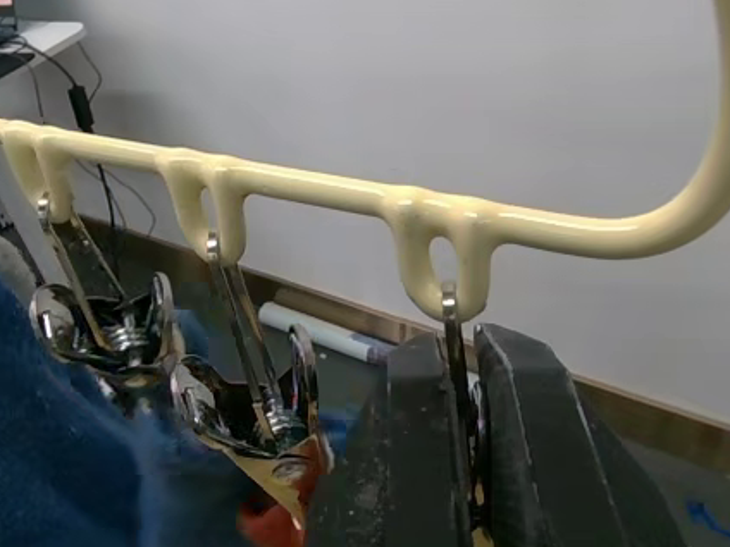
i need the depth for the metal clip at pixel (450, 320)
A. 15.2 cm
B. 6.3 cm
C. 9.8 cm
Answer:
C.
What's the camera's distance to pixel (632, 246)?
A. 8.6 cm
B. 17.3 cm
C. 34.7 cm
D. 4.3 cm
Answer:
A.
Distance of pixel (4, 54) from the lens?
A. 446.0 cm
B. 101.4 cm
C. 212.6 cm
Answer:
B.
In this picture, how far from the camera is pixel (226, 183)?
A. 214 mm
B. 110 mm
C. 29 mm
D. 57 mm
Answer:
B.
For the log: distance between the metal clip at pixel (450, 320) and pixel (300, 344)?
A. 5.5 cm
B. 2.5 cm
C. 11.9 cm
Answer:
A.
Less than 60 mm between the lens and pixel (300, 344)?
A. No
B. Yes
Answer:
A.
